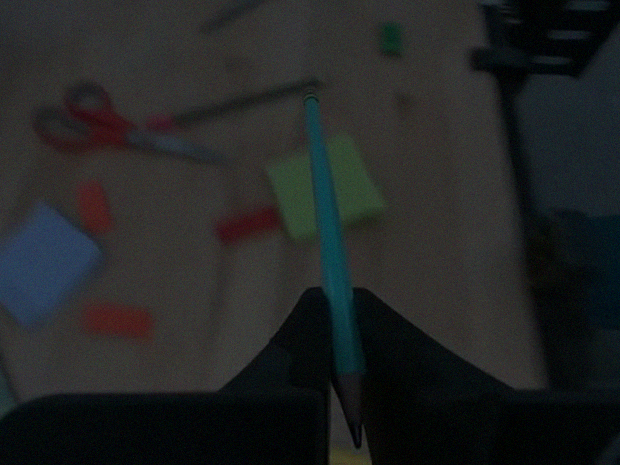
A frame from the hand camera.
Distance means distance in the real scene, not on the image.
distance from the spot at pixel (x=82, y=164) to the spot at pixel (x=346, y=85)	10.0 in
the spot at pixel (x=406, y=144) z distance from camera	14.7 in
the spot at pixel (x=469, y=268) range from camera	12.6 in
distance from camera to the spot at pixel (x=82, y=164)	14.4 in
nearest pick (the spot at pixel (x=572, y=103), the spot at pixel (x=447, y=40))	the spot at pixel (x=447, y=40)
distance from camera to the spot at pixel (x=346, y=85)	16.0 in
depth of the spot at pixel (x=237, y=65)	16.6 in
